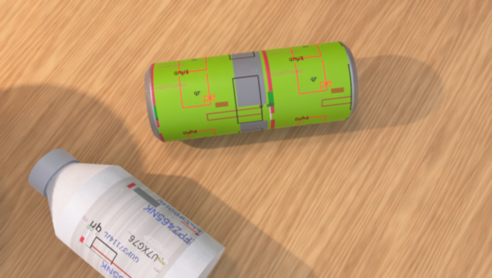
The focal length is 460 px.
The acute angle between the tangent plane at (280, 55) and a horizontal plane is 29°.
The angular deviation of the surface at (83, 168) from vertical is 39°.
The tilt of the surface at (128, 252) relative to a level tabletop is 14°.
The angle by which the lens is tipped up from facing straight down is 17°.
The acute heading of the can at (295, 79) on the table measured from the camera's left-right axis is 7°.
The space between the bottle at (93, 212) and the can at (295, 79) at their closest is 2.9 centimetres.
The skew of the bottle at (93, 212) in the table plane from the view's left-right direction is 37°.
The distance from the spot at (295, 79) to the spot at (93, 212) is 14.3 centimetres.
